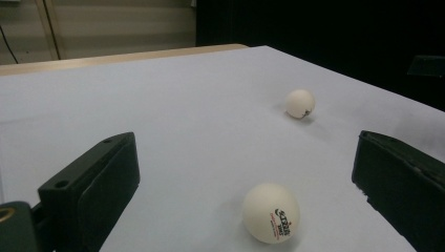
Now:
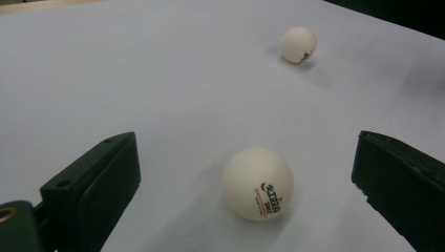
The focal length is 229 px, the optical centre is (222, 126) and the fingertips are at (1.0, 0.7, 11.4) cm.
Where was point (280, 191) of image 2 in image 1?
[290, 217]
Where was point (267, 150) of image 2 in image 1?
[278, 185]
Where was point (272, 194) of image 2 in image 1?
[283, 218]
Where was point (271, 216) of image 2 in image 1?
[282, 239]
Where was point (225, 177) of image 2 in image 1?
[243, 207]
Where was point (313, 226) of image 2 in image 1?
out of view
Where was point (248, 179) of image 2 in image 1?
[264, 206]
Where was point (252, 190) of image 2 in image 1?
[268, 214]
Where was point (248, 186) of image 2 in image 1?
[264, 211]
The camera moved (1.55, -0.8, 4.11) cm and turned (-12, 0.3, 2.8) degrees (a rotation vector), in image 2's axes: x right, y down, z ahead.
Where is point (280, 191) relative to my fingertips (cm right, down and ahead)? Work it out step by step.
In image 1: (290, 217)
Lens distortion: small
Corrected for the turn = (290, 217) rotated by (12, -0.3, -2.8) degrees = (288, 162)
Shift in y = 162 - 191 = -29 px
Pixels from centre = 162 - 126 = 36 px
Depth = (focal length · move down - pixels from centre · move ahead) / shift = (229 · (-0.8) - 36 · 4.11) / (-29) = (-183.2 - 147.96) / (-29) = -331.16 / (-29) = 11.4 cm
Right of the camera = (x - centre x) · depth / focal length = (280 - 222) · 11.4 / 229 = 2.9 cm
Down from the camera = (y - centre y) · depth / focal length = (191 - 126) · 11.4 / 229 = 3.2 cm
Offset = (right, down, depth) - fingertips = (2.9, 3.2, 11.4) - (1.0, 0.7, 11.4) = (1.9, 2.5, 0.0) cm
Between the fingers? no
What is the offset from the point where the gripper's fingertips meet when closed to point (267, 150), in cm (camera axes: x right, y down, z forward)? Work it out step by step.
In image 1: (278, 185)
Lens distortion: small
Corrected for the turn = (278, 185) rotated by (12, -0.3, -2.8) degrees = (277, 133)
Shift in y = 133 - 150 = -17 px
Pixels from centre = 133 - 126 = 7 px
Depth = (focal length · move down - pixels from centre · move ahead) / shift = (229 · (-0.8) - 7 · 4.11) / (-17) = (-183.2 - 28.77) / (-17) = -211.97 / (-17) = 12.5 cm
Right of the camera = (x - centre x) · depth / focal length = (267 - 222) · 12.5 / 229 = 2.5 cm
Down from the camera = (y - centre y) · depth / focal length = (150 - 126) · 12.5 / 229 = 1.3 cm
Offset = (right, down, depth) - fingertips = (2.5, 1.3, 12.5) - (1.0, 0.7, 11.4) = (1.5, 0.6, 1.1) cm
Between the fingers? maybe
